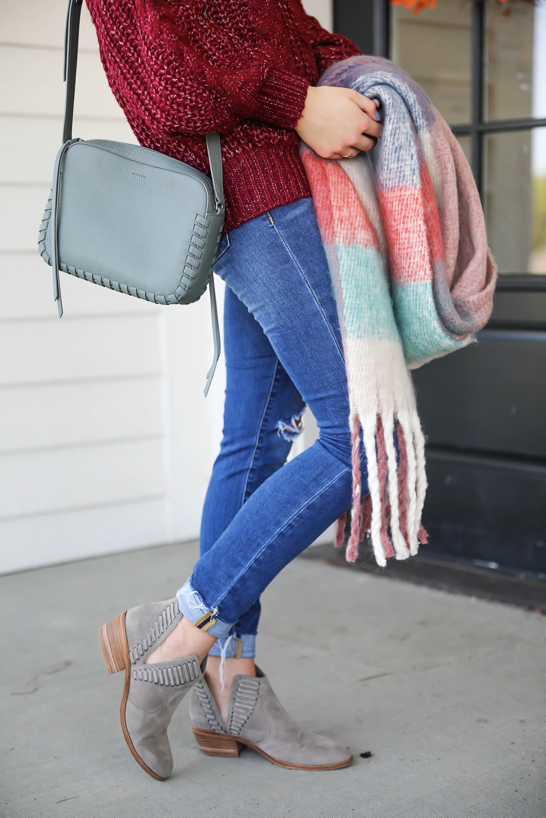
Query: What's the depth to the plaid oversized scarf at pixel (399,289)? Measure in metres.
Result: About 1.852 metres from the camera.
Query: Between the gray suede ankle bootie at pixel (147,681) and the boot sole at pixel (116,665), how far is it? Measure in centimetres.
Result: Around 6.6 centimetres, point to point.
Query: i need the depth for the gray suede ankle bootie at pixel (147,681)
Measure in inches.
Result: Maybe 75.1 inches.
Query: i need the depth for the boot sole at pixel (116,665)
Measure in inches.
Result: 76.5 inches.
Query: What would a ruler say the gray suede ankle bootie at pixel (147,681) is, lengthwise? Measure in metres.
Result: 0.274 metres, roughly.
